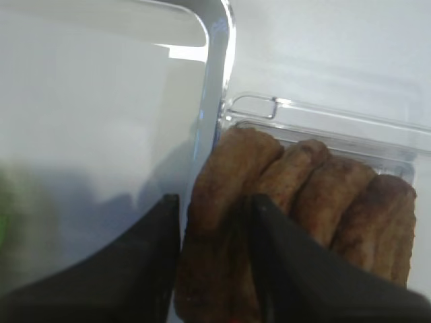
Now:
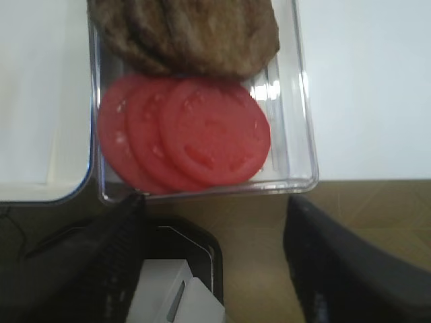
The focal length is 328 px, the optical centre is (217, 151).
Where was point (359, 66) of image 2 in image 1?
out of view
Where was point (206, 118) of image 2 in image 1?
out of view
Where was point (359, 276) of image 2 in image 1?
on the gripper
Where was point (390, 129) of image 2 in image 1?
out of view
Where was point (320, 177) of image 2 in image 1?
out of view
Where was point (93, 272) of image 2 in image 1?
on the gripper
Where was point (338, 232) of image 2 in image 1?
on the gripper
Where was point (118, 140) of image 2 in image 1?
out of view
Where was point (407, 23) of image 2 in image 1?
out of view
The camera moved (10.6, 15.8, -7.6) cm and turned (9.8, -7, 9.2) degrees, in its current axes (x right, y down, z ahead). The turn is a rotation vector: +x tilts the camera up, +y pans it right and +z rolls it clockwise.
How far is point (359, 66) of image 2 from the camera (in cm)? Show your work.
In image 1: out of view, so can't triangulate
Depth ≈ 25.7 cm
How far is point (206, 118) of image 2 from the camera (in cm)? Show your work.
In image 1: out of view, so can't triangulate
Depth ≈ 22.3 cm
